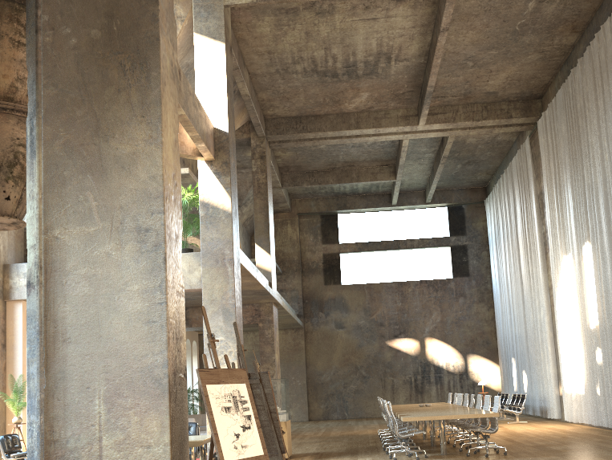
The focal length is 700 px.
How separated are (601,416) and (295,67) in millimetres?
11294

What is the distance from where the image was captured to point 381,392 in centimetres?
2862

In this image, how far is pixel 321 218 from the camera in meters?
30.4

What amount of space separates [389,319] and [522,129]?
416 inches

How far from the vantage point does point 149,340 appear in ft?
19.6

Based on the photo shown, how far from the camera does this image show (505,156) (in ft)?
85.2

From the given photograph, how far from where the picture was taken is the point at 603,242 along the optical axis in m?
15.7

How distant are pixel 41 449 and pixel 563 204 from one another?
1527cm

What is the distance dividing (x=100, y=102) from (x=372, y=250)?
24.0m

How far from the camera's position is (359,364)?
28.9m

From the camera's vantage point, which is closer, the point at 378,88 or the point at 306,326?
the point at 378,88

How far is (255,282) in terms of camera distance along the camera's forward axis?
16536 millimetres

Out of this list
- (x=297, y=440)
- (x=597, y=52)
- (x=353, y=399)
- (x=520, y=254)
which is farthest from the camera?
(x=353, y=399)

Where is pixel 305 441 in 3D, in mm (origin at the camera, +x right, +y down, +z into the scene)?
(-24, 5398, 17630)

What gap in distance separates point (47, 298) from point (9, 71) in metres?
3.82

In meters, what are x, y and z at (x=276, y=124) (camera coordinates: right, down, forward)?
(-0.88, -3.11, 21.41)

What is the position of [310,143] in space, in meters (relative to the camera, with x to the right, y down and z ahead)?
(0.13, -2.64, 22.11)

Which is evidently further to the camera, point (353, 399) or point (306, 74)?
point (353, 399)

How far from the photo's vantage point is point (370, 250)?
1180 inches

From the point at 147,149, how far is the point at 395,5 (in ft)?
35.0

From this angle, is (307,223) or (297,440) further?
(307,223)

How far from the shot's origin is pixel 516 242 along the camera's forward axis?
23762 millimetres

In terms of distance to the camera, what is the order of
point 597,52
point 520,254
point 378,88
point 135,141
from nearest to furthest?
point 135,141
point 597,52
point 378,88
point 520,254
